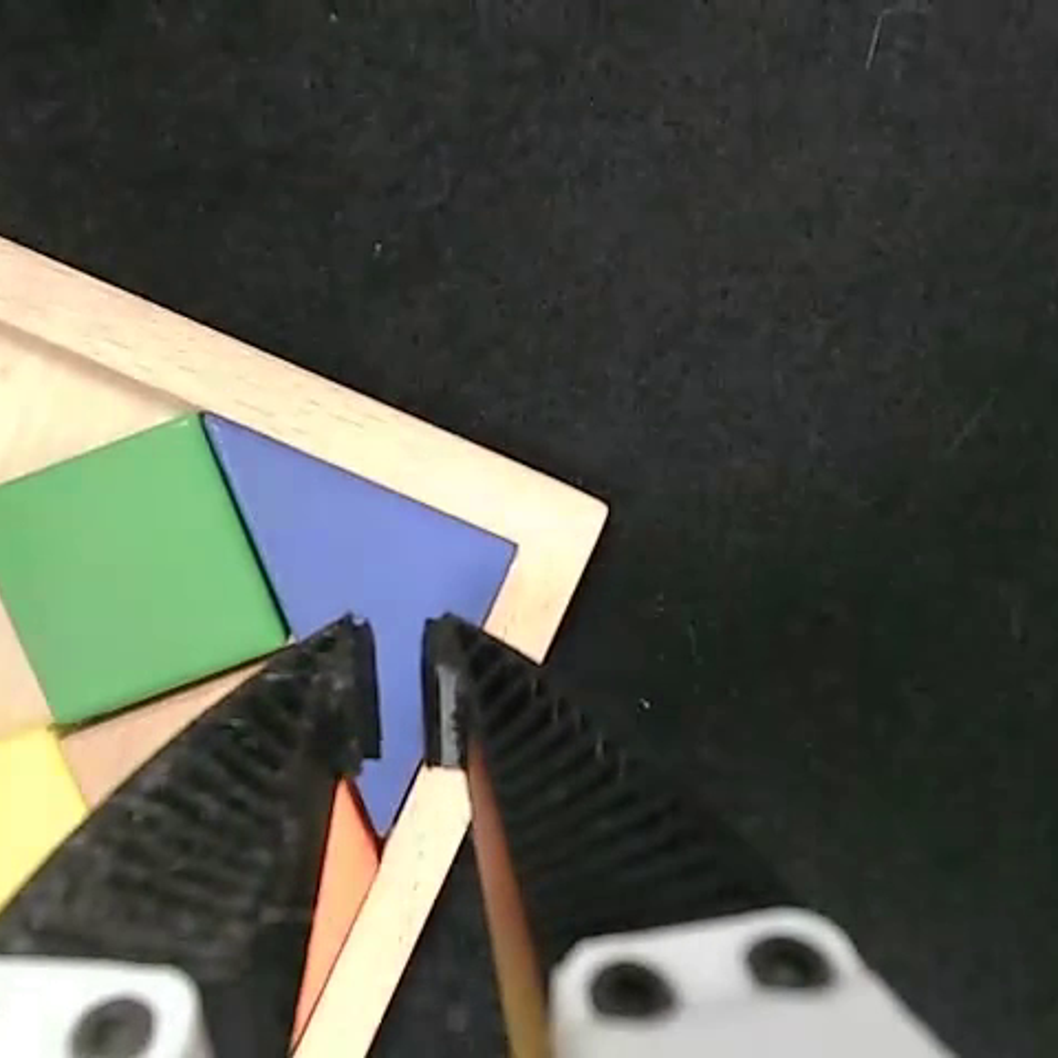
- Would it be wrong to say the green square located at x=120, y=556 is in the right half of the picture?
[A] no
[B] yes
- B
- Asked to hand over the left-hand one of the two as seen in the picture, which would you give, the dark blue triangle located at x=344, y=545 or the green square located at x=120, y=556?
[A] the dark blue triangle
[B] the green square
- B
